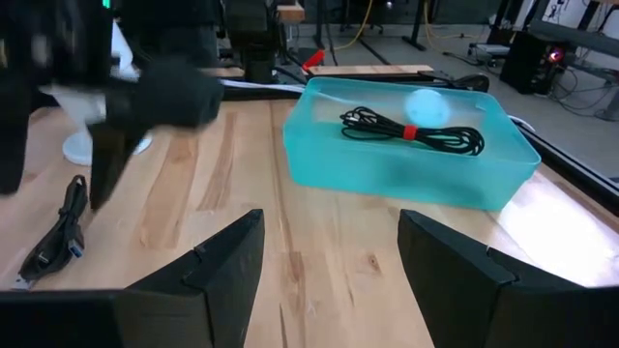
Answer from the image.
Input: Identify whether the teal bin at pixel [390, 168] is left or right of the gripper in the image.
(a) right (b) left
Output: (a) right
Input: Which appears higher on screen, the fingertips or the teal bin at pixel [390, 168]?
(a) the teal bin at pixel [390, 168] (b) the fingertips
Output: (a) the teal bin at pixel [390, 168]
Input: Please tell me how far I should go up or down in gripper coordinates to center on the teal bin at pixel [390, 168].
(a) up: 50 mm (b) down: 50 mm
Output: (b) down: 50 mm
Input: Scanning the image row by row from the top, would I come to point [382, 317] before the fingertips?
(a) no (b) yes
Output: (a) no
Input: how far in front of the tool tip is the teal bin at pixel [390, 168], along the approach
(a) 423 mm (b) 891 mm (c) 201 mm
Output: (c) 201 mm
